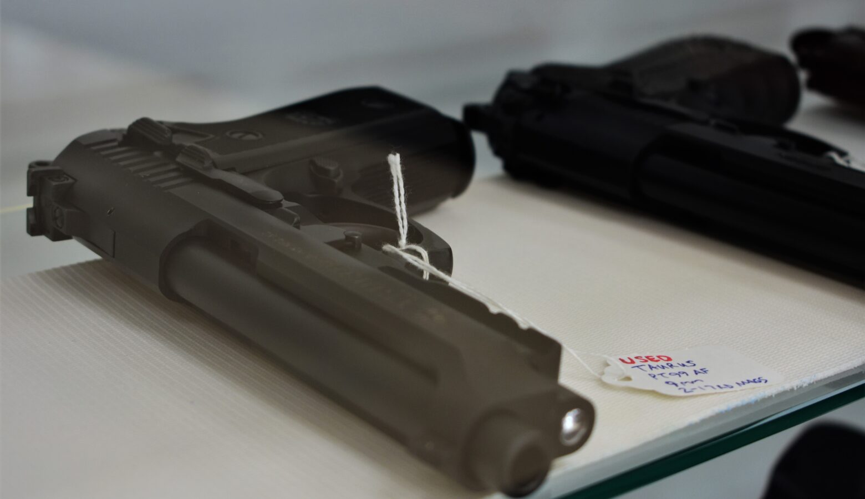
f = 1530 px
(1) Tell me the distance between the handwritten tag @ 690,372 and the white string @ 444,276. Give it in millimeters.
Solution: 83 mm
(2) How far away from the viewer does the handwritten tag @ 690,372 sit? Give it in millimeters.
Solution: 465 mm
